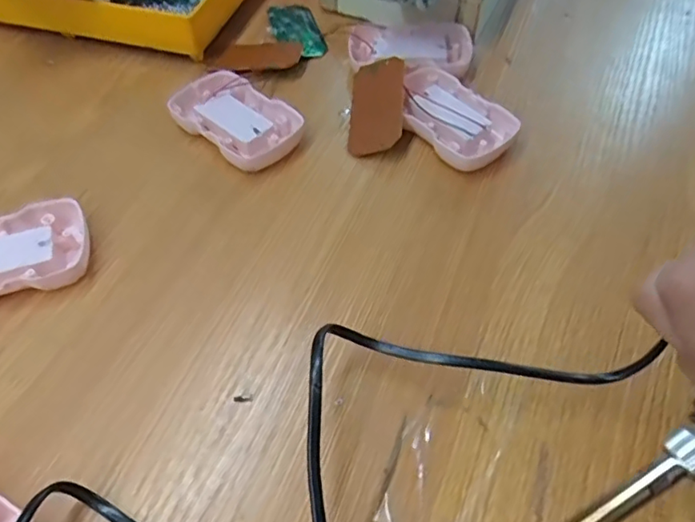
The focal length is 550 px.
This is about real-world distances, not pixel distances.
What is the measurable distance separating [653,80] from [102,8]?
1.320 feet

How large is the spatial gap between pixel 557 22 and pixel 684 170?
17.7cm

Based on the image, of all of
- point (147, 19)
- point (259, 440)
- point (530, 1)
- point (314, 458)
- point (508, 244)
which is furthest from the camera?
point (530, 1)

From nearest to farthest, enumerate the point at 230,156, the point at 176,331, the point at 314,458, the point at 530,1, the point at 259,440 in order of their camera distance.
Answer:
the point at 314,458, the point at 259,440, the point at 176,331, the point at 230,156, the point at 530,1

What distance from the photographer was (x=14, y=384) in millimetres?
265

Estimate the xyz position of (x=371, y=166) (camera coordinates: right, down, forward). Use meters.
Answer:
(0.015, -0.060, 0.351)

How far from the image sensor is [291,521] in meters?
0.23

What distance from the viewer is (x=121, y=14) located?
399mm

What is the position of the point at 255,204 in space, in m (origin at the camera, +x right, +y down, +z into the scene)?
(-0.055, -0.034, 0.331)

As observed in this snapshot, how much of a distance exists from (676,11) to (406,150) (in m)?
0.27

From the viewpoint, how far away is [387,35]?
0.41 metres

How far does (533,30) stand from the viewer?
43.9 centimetres

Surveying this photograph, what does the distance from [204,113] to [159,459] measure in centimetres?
21.9

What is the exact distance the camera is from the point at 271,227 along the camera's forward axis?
0.32 meters

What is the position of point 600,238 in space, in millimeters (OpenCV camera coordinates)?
(144, -13, 317)

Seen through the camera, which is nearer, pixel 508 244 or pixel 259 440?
pixel 259 440

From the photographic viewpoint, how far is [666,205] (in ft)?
1.07

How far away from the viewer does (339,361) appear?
0.895 feet

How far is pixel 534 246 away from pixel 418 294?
74 mm

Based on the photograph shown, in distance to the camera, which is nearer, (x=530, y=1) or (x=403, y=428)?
(x=403, y=428)

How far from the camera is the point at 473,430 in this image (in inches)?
9.89

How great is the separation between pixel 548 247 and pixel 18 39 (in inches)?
16.63

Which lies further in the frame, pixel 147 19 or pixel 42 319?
pixel 147 19
